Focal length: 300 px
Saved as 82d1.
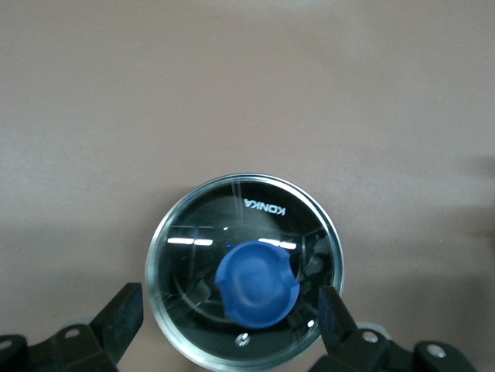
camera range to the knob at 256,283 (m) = 0.214
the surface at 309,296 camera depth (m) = 0.275
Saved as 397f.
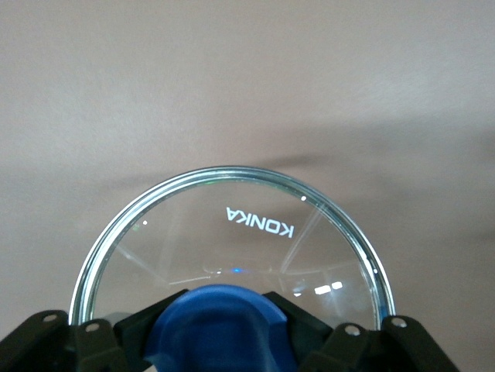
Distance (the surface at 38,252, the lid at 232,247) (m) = 0.194
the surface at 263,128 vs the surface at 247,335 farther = surface at 263,128
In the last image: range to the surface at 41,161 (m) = 0.281
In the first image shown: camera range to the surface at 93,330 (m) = 0.110
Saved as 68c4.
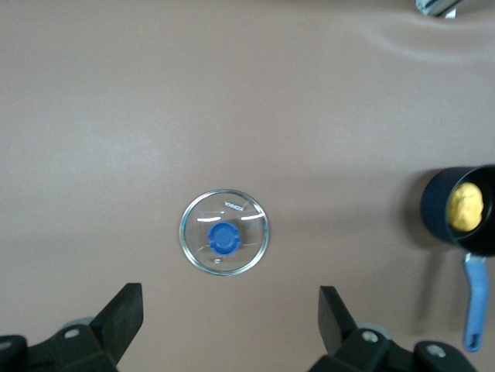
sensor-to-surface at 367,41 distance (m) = 0.582
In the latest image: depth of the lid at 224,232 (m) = 0.539
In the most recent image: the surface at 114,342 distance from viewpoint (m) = 0.121
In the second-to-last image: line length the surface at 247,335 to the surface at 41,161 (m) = 0.269
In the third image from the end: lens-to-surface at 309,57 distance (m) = 0.373
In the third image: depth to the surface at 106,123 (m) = 0.565
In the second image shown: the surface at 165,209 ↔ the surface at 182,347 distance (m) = 0.166
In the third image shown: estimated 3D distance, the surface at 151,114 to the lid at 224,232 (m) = 0.262
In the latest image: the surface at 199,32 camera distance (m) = 0.562
